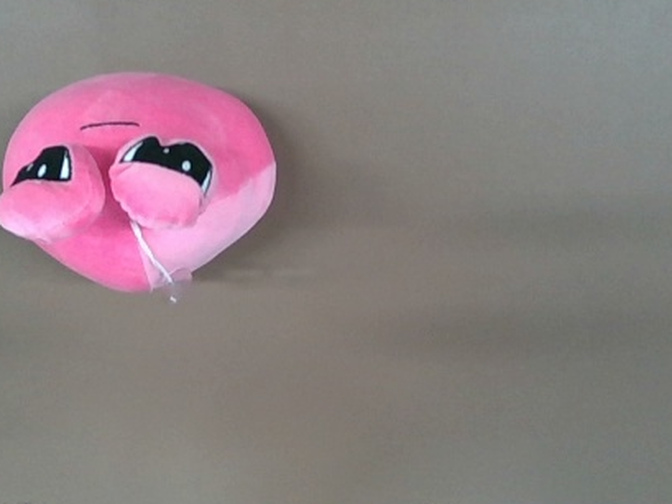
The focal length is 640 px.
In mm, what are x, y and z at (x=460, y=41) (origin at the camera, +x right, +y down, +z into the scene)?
(93, -159, 506)

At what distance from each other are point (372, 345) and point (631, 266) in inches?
9.12

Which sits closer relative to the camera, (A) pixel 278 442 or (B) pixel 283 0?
(B) pixel 283 0

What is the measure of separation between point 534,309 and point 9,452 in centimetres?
50.7

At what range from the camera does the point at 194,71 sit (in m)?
0.493

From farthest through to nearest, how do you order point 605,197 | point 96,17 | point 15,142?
point 605,197
point 96,17
point 15,142

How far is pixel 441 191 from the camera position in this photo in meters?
0.538

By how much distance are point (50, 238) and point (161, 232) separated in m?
0.074

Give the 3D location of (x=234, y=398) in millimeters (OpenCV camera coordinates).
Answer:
(-94, 135, 574)

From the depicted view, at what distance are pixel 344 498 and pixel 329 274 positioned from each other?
23.3 cm

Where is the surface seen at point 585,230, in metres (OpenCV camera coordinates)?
(0.208, -0.017, 0.559)

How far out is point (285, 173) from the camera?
1.712 feet

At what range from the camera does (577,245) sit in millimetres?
562

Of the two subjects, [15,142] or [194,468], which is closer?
[15,142]

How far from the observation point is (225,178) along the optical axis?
0.397 metres

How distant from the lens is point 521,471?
62.4cm

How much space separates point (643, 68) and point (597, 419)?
12.29 inches

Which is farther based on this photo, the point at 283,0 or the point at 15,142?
the point at 283,0

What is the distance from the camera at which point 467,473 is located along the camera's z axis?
619 mm

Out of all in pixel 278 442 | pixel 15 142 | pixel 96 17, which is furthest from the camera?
pixel 278 442

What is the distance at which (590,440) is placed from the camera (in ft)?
2.033

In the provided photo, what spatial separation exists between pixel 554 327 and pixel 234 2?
0.384m

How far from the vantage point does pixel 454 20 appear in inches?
19.75
